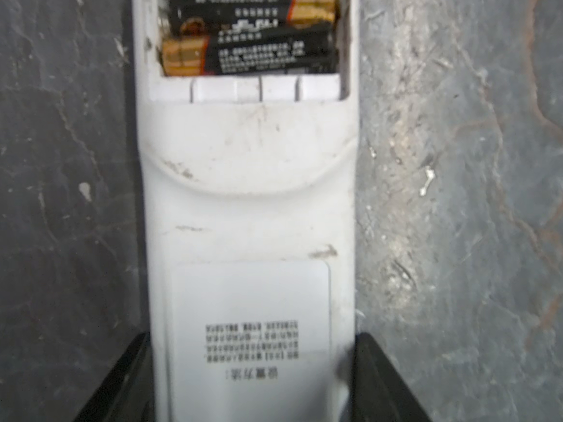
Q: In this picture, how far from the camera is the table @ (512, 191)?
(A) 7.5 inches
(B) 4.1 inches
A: B
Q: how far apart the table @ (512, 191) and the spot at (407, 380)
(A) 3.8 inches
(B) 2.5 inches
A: B
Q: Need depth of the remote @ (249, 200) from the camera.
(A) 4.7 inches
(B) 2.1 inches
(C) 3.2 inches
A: C
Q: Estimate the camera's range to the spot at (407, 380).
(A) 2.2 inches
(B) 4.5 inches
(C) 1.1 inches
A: B
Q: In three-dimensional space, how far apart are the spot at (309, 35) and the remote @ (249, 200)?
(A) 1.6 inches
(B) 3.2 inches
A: A
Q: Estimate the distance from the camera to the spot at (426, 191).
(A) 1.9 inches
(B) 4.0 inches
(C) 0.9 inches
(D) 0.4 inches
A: B
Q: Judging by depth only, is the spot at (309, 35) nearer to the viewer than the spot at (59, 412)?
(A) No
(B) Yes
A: B
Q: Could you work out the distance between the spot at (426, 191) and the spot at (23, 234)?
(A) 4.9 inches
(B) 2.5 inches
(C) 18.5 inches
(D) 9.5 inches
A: A
